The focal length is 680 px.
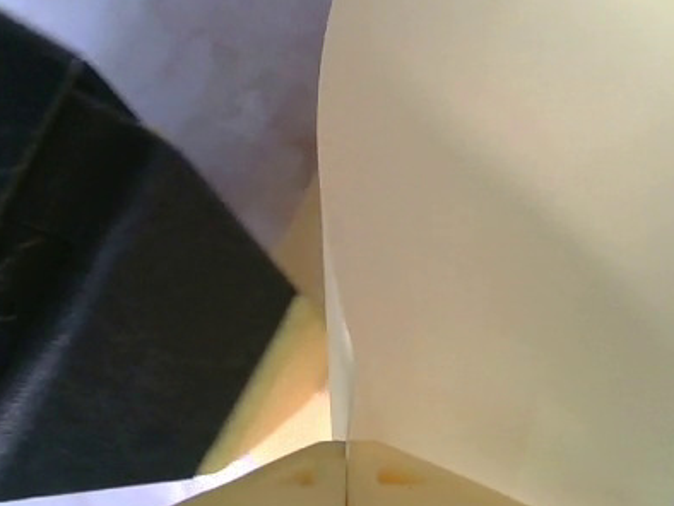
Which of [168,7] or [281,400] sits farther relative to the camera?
[168,7]

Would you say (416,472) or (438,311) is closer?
(416,472)

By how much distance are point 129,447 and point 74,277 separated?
2.8 cm

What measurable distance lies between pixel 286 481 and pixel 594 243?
0.270ft

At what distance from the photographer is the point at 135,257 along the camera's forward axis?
0.093m

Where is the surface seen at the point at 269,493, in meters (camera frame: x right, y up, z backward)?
(-0.008, -0.027, -0.077)

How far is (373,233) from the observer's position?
14.8 cm

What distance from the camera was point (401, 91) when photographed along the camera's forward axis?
14.9cm

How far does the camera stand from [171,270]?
9.7 cm

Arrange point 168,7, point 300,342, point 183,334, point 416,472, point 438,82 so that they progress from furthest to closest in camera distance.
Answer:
point 168,7 → point 438,82 → point 300,342 → point 183,334 → point 416,472

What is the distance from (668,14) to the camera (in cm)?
13.0

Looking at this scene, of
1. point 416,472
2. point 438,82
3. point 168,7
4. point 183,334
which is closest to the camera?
point 416,472

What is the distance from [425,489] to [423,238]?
7.4 centimetres

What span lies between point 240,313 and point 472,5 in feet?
0.282

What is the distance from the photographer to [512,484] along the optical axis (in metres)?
0.134

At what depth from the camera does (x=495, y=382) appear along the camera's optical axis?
0.448 ft

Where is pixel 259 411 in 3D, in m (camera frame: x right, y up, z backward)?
(-0.013, -0.027, -0.118)

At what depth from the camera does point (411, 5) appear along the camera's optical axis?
0.149 metres

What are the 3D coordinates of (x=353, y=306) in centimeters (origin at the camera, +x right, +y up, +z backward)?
(0.4, -1.2, -14.8)

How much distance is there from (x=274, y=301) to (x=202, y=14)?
3.63 inches

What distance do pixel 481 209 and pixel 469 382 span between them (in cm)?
3.6

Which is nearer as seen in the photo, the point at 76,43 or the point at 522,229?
the point at 522,229

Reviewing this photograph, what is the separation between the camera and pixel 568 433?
13.1 cm
